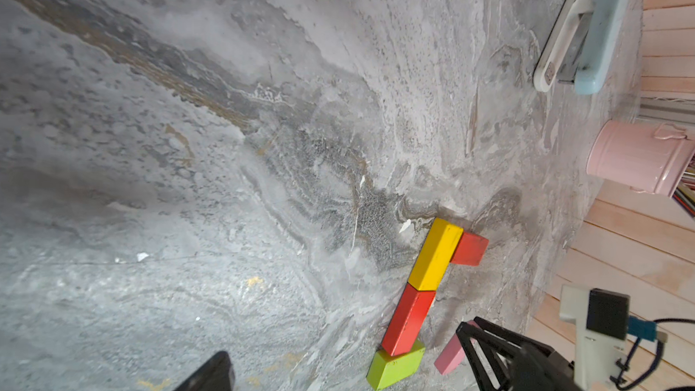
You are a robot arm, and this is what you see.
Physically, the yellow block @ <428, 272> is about 6 centimetres in length.
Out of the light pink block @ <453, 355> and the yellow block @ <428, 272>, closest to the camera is the yellow block.
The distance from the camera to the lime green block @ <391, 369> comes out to 26 centimetres.
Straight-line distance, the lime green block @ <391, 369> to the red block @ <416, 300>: 7 centimetres.
